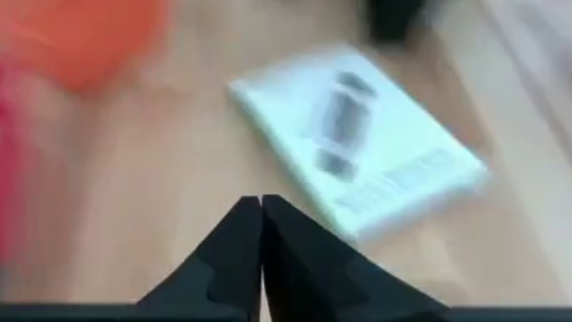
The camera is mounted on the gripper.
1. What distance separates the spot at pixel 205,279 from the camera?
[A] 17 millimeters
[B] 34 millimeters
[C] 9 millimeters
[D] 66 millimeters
[D] 66 millimeters
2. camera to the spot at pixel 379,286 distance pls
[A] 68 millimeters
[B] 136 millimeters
[A] 68 millimeters
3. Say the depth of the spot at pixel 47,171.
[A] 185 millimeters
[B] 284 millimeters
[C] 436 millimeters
[B] 284 millimeters
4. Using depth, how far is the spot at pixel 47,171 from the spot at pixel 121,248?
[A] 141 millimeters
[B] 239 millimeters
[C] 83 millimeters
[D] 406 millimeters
[C] 83 millimeters
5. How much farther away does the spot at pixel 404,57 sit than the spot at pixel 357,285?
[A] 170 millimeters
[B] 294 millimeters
[B] 294 millimeters
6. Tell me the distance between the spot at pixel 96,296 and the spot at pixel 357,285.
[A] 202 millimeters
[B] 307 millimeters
[A] 202 millimeters
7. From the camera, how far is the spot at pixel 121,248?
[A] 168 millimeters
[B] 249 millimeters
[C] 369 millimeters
[B] 249 millimeters
